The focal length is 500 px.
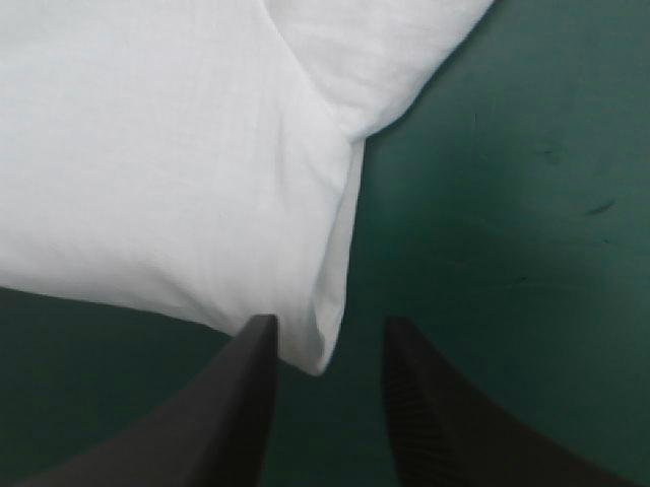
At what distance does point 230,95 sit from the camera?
169mm

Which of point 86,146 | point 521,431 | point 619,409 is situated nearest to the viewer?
point 521,431

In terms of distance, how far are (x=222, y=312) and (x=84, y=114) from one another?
0.296 ft

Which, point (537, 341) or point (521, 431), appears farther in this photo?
point (537, 341)

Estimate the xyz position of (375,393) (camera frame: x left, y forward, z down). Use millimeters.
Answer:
(-18, 179, 62)

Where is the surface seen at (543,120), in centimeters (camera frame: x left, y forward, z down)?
(-6.6, 15.2, -3.0)

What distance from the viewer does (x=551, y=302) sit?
15.9 centimetres

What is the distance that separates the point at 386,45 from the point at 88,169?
0.390ft

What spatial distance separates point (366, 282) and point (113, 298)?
0.10 metres

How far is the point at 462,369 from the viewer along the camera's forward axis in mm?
170

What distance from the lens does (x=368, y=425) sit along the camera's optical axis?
0.594 ft

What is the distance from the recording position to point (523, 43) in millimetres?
151

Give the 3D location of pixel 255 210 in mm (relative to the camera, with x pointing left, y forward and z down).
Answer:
(23, 167, -3)

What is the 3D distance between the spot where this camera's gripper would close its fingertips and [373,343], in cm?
5.8

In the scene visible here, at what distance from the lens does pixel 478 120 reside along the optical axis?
0.16 m

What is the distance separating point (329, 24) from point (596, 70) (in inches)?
3.11

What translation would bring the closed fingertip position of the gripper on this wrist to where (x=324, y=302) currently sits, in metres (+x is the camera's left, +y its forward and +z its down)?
(0.001, 0.046, -0.004)

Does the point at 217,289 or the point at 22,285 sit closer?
the point at 217,289

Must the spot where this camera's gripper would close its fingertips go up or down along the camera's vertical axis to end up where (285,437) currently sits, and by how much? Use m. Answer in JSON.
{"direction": "down", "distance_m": 0.050}

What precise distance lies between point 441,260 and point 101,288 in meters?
0.13

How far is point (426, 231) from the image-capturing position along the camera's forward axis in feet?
0.55

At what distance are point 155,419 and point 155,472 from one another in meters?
0.02

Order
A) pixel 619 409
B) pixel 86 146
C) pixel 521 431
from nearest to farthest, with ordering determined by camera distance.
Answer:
pixel 521 431 < pixel 619 409 < pixel 86 146

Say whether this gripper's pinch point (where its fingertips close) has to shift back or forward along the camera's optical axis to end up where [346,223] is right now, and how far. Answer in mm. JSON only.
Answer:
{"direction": "forward", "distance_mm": 45}

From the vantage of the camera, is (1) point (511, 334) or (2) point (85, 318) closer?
(1) point (511, 334)

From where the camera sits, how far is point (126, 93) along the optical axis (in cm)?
18.2

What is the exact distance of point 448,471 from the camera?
0.216ft
